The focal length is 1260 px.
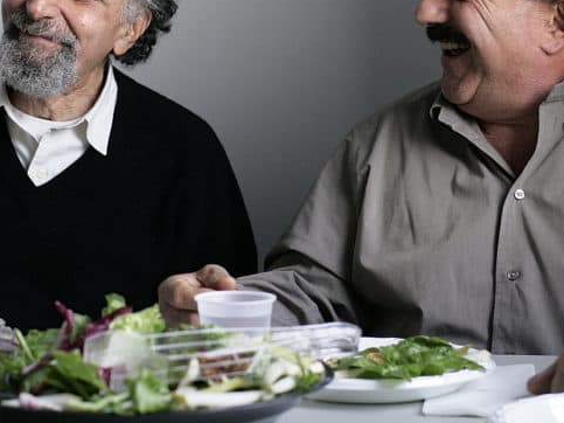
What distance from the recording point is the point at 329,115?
3.01 metres

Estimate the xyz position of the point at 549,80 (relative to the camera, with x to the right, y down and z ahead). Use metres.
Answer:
(0.47, -0.23, 2.22)

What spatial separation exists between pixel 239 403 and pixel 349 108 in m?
1.93

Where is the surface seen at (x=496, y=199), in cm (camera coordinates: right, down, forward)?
(36, -2, 214)

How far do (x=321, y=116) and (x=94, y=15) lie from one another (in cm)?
64

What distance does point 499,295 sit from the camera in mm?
2103

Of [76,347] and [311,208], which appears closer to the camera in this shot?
[76,347]

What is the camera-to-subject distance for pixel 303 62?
3.01 metres

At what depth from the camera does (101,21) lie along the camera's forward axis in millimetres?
2680

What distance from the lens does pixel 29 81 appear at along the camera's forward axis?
101 inches

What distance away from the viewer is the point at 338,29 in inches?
117

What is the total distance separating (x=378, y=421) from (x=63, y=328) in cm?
38

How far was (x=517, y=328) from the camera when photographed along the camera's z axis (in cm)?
210

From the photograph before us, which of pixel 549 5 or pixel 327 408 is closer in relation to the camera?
pixel 327 408

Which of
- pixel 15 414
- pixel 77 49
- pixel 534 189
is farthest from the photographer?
pixel 77 49

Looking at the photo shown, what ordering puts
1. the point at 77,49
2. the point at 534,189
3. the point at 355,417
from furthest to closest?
the point at 77,49, the point at 534,189, the point at 355,417

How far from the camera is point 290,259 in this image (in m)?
2.34

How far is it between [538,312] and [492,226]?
0.53 feet

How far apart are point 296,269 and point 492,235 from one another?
37cm

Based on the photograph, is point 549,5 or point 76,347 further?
point 549,5

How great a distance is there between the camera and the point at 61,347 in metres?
1.23

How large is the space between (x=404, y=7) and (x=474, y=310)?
104cm

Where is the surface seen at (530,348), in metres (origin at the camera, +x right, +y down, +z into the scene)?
(0.41, 0.22, 2.09)
